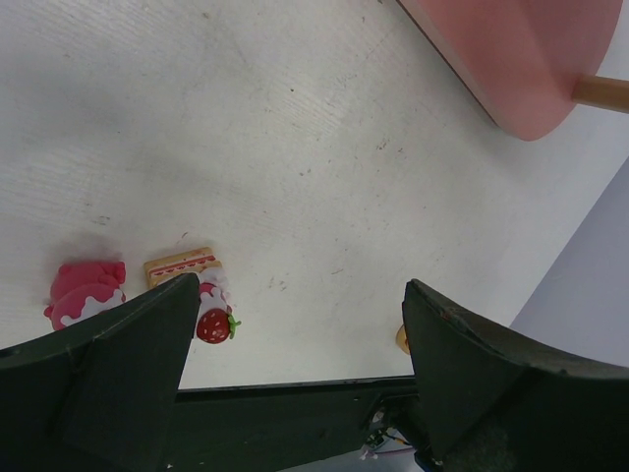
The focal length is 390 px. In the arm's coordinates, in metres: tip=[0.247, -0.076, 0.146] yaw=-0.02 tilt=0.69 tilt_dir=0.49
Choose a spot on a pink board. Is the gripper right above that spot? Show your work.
Pink board: pixel (521, 53)
Spot straight below the gripper: (182, 173)
Offset right in the picture ≈ 0.296 m
Offset up in the picture ≈ 0.055 m
Picture right, in the arm's axes = (cos(yaw), sin(yaw)) = (cos(-0.02), sin(-0.02)) = (1.000, -0.020)
Picture up, in the arm's axes = (-sin(yaw), cos(yaw)) = (0.020, 1.000)
Move = offset right × picture right + offset up × picture up = 0.296 × (1.000, -0.020) + 0.055 × (0.020, 1.000) = (0.297, 0.049) m
New position = tip + move = (0.247, -0.076) + (0.297, 0.049) = (0.544, -0.027) m
Distance to move = √(0.297² + 0.049²) = 0.301 m
Lined up (within 0.02 m)? 0.301 ≥ 0.02, so no
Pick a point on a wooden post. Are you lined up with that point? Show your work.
Wooden post: pixel (601, 92)
Spot straight below the gripper: (182, 173)
Offset right in the picture ≈ 0.433 m
Offset up in the picture ≈ 0.011 m
Picture right, in the arm's axes = (cos(yaw), sin(yaw)) = (cos(-0.02), sin(-0.02)) = (1.000, -0.020)
Picture up, in the arm's axes = (-sin(yaw), cos(yaw)) = (0.020, 1.000)
Move = offset right × picture right + offset up × picture up = 0.433 × (1.000, -0.020) + 0.011 × (0.020, 1.000) = (0.433, 0.002) m
New position = tip + move = (0.247, -0.076) + (0.433, 0.002) = (0.680, -0.074) m
Distance to move = √(0.433² + 0.002²) = 0.433 m
Lined up (within 0.02 m)? 0.433 ≥ 0.02, so no
